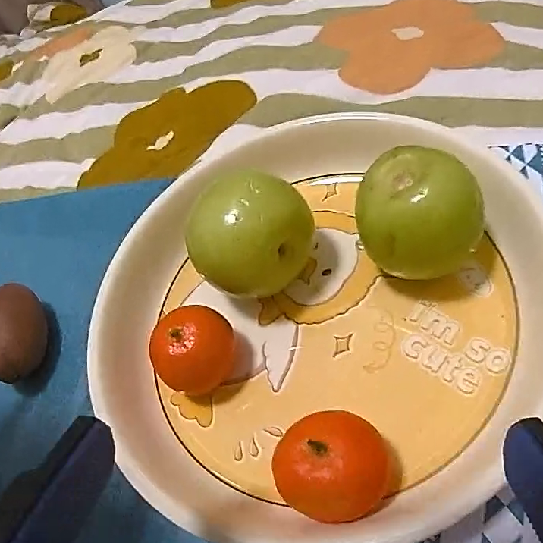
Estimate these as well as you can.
Prompt: What's the z-distance of the flowered striped quilt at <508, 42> from the camera? Tell me briefly.
Response: Approximately 56.8 centimetres.

Prompt: Would the orange at <331, 466> make it through a 2 centimetres-wide passage?
Response: No

